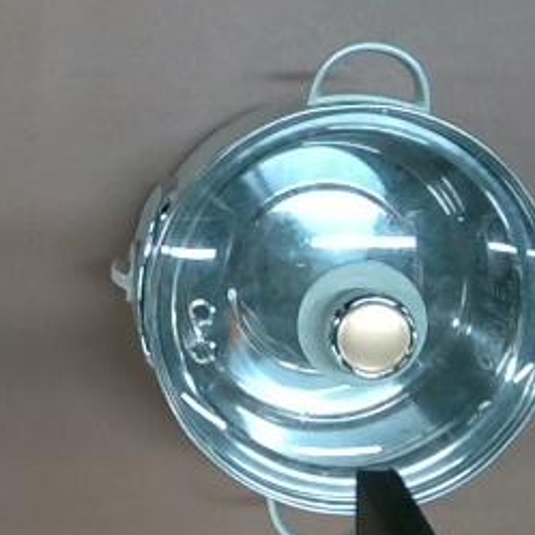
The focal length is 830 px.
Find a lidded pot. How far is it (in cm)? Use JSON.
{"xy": [357, 310], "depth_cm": 42.9}
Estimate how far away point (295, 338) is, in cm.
54.3
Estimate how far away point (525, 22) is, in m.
0.593
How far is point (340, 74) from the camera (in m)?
0.599
